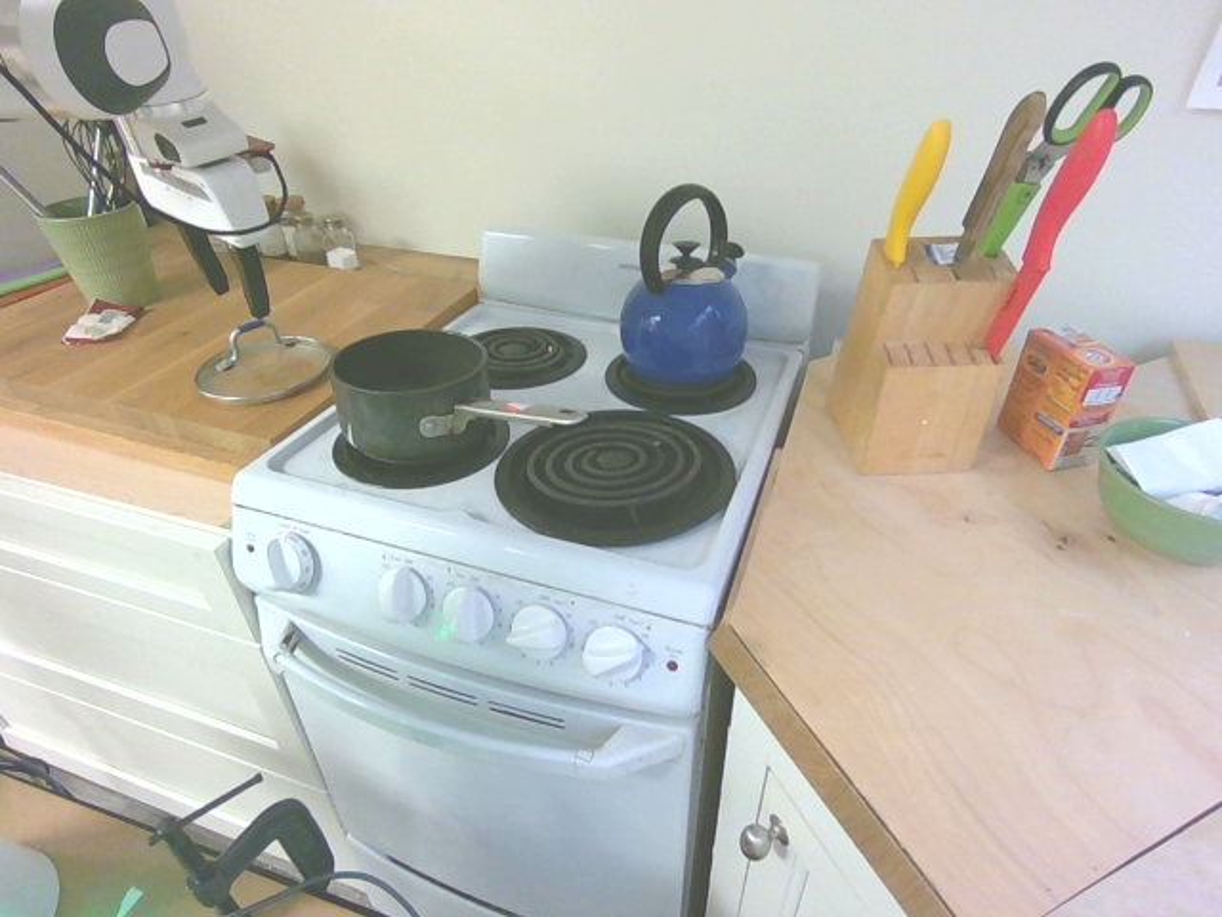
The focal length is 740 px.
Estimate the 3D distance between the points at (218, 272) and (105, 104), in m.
0.27
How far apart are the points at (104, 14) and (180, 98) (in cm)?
10.9
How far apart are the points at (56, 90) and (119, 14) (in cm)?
7.7
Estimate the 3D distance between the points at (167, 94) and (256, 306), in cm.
21.2
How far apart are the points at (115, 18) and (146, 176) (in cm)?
23.2
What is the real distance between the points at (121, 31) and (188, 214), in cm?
20.0
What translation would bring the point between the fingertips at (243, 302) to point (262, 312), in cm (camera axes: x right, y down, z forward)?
3.5, 1.6, -2.8
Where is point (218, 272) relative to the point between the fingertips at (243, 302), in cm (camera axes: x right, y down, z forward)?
-3.1, -3.6, 0.5
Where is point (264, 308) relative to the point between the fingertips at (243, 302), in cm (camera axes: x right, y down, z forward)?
3.7, 1.2, -2.9
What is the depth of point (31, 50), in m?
0.56
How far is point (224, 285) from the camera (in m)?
0.86
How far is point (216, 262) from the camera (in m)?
0.84
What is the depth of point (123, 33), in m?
0.58
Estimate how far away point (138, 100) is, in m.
0.61
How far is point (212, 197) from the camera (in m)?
0.69
